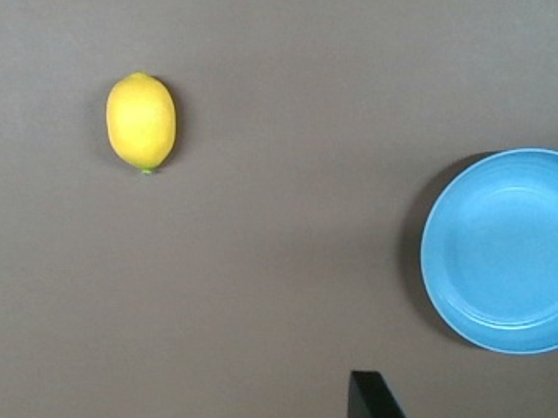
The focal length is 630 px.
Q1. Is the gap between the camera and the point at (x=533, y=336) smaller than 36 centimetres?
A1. nope

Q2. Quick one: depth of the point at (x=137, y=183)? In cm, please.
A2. 60.6 centimetres

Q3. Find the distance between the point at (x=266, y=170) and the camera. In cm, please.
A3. 61.6 centimetres

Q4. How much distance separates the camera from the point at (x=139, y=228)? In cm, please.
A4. 61.3 centimetres

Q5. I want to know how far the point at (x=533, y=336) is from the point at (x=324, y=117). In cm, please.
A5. 29.7 centimetres

